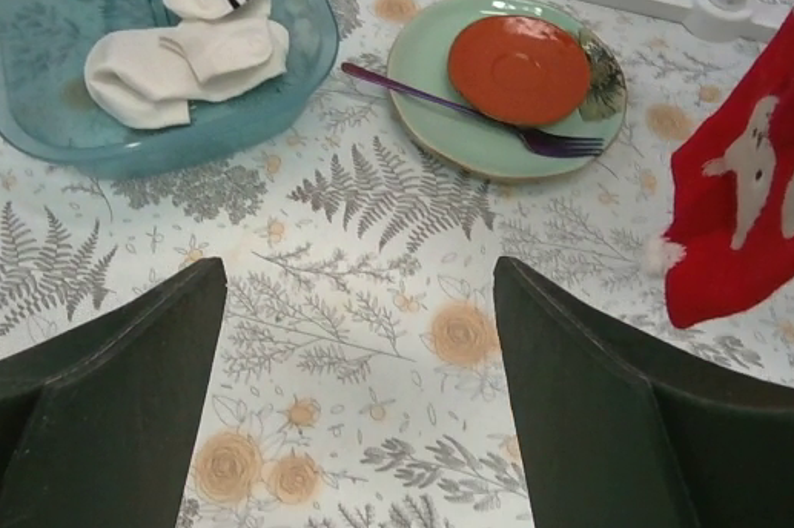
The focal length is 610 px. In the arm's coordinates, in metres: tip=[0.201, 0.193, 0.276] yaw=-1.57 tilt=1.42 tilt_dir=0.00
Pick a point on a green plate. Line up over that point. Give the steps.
Green plate: at (476, 146)
Where the gripper would land: (360, 445)
Error right in the picture ≈ 0.090 m
Error up in the picture ≈ 0.217 m
Picture right, in the arm's axes = (cos(yaw), sin(yaw)) = (cos(-1.57), sin(-1.57)) = (0.001, -1.000)
Picture up, in the arm's axes = (-sin(yaw), cos(yaw)) = (1.000, 0.001)
Move = error right × picture right + error up × picture up = 0.090 × (0.001, -1.000) + 0.217 × (1.000, 0.001) = (0.217, -0.090) m
New position = tip + move = (0.201, 0.193) + (0.217, -0.090) = (0.418, 0.103) m
Length of the move = √(0.217² + (-0.090)²) = 0.235 m
Lined up before the move (within 0.02 m)? 0.235 ≥ 0.02, so no
